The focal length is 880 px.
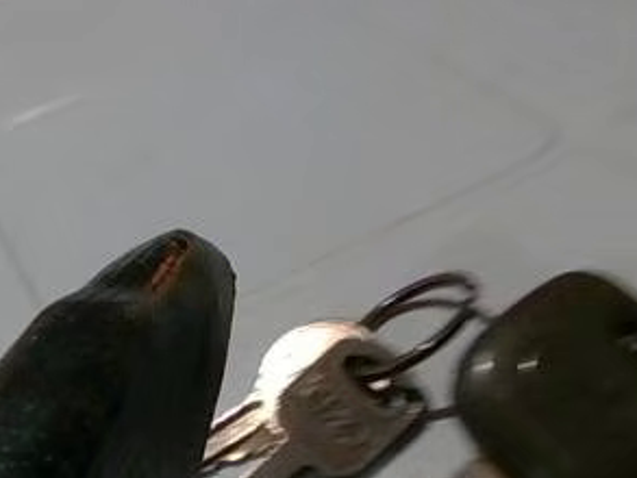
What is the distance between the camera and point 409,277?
160mm

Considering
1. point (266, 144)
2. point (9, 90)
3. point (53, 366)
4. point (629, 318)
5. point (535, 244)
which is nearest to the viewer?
point (53, 366)

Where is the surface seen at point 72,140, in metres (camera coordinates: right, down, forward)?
(-0.062, -0.026, 0.235)

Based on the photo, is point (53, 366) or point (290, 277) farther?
point (290, 277)

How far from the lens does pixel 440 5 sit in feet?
0.784

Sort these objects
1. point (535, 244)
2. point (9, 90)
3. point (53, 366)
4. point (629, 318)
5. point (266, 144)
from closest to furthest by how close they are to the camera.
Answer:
point (53, 366)
point (629, 318)
point (535, 244)
point (266, 144)
point (9, 90)

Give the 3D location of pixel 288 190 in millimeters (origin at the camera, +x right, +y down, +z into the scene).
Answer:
(-6, -11, 193)

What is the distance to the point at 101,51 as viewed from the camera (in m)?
0.275

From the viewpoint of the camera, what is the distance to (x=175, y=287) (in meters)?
0.089

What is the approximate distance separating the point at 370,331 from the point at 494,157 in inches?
2.11

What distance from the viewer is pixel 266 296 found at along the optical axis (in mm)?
167

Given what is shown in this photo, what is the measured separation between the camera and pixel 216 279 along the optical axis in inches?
4.12

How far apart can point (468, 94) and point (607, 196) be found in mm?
51

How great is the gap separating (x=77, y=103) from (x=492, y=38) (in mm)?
115

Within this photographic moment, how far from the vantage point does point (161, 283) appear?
3.44 inches

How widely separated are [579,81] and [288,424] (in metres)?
0.107

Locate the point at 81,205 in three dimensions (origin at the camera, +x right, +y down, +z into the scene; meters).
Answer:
(-0.054, -0.008, 0.210)

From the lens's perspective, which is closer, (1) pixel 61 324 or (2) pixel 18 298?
(1) pixel 61 324

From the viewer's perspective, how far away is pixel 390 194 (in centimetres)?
18.1

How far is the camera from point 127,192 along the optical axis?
8.22 inches

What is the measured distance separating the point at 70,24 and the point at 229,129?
4.20 inches

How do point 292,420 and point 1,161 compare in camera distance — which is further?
point 1,161

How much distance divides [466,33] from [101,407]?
17.7 cm
